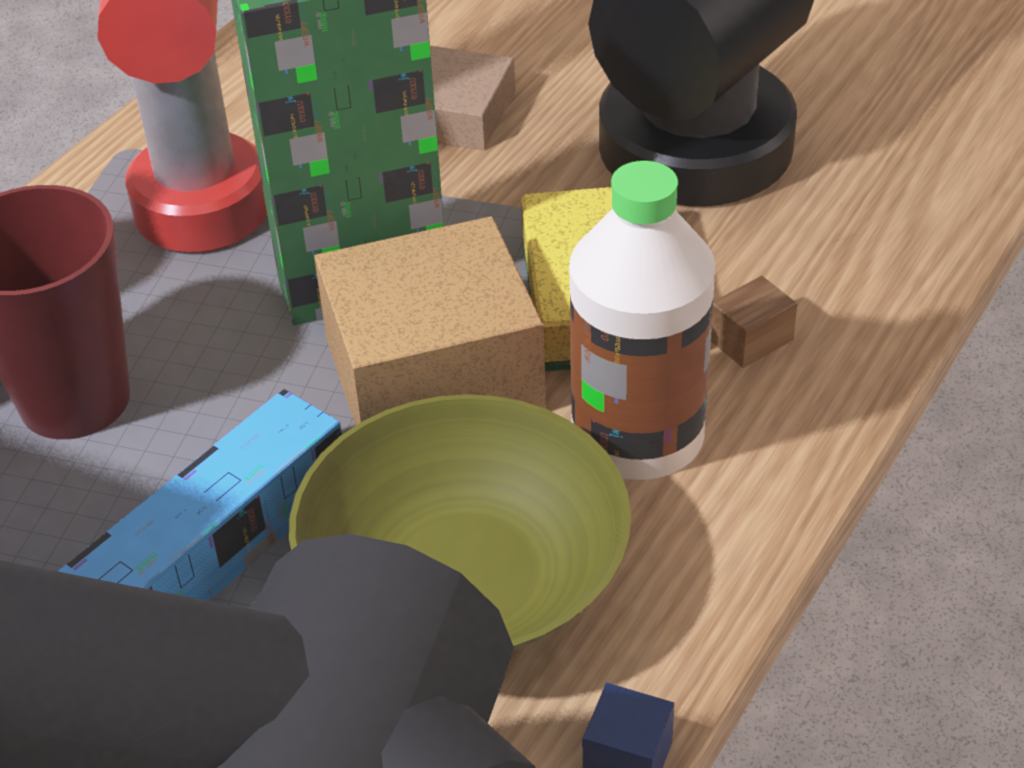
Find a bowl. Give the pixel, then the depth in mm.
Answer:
(479, 501), 869 mm

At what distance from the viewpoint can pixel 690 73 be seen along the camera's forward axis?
3.192 ft

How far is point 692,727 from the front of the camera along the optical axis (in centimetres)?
77.8

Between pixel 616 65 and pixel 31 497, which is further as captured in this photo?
pixel 616 65

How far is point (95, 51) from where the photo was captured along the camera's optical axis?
2601mm

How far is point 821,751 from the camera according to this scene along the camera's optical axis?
5.560ft

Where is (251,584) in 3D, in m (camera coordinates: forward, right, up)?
(0.843, -0.126, -0.097)

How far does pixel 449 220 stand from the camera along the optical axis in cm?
103.4

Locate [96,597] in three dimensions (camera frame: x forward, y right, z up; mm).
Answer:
(582, -139, -71)

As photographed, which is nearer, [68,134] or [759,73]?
[759,73]

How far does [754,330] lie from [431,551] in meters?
0.214

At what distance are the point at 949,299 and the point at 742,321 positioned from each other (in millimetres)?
132

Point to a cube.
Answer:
[628, 730]

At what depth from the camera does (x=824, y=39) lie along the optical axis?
1158mm

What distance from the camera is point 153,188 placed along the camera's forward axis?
1.009m

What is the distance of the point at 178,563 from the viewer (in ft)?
2.630

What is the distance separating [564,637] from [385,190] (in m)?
0.265

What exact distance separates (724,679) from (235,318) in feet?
1.169

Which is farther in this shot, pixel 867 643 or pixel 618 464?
pixel 867 643
